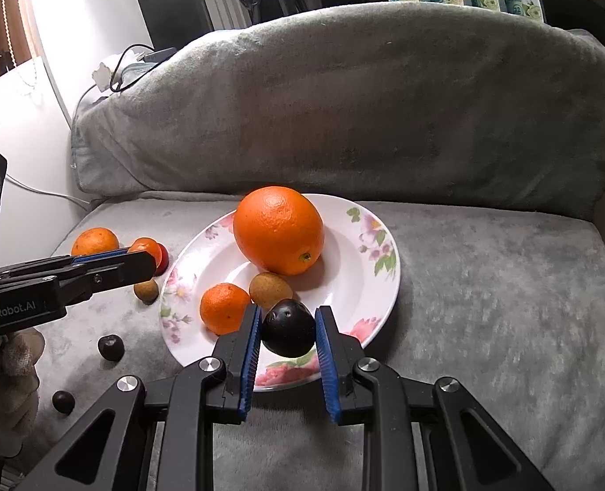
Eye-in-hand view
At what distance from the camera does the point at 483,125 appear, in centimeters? about 18.4 cm
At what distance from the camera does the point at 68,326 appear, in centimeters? about 22.0 cm
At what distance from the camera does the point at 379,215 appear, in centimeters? about 25.5 cm
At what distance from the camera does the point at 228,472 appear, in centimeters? about 11.0 cm
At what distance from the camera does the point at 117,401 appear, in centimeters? about 5.3 cm
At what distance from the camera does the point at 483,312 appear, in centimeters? about 15.5 cm
